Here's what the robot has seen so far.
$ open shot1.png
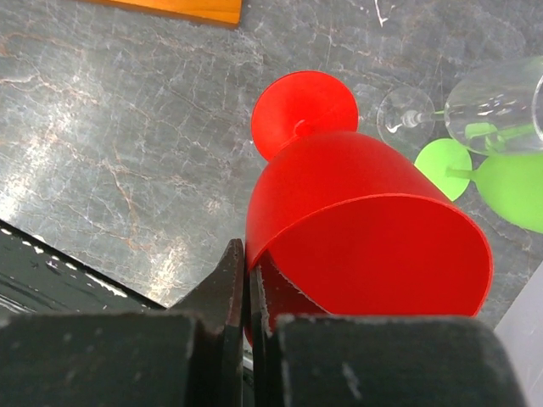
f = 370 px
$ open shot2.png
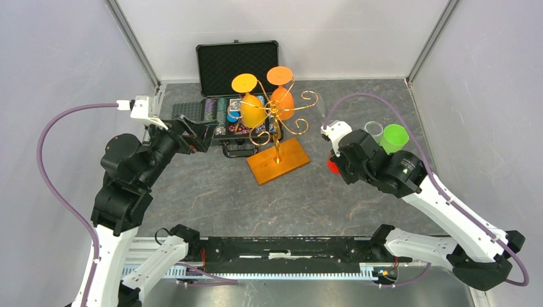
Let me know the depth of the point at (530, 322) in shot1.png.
49.1cm

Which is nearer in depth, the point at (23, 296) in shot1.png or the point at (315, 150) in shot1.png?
the point at (315, 150) in shot1.png

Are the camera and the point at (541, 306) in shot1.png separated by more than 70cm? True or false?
false

